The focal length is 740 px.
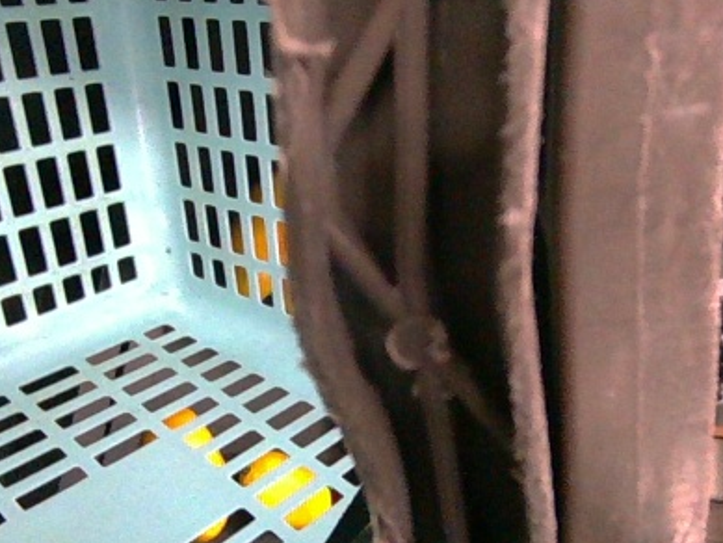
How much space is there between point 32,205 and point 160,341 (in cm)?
8.0

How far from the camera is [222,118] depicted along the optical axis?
32.3cm

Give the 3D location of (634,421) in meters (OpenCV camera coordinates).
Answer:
(0.027, 0.015, 0.072)

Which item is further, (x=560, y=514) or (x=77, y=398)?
(x=77, y=398)

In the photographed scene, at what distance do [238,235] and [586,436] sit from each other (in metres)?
0.283

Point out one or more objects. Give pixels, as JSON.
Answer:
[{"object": "handle", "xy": [614, 214]}]

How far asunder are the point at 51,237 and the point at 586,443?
0.298m

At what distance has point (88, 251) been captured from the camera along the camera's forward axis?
0.354 meters

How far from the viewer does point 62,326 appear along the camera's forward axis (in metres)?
0.351

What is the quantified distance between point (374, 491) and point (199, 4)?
0.271m

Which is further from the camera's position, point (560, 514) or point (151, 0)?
point (151, 0)

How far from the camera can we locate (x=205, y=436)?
0.961 feet

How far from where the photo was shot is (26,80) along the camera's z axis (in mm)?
310

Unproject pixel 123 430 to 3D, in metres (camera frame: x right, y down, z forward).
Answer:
(-0.093, 0.063, 0.298)

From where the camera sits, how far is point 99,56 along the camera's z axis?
327 millimetres

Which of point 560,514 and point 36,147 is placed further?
point 36,147

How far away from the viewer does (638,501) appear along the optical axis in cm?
7.1

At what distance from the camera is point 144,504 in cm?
26.6
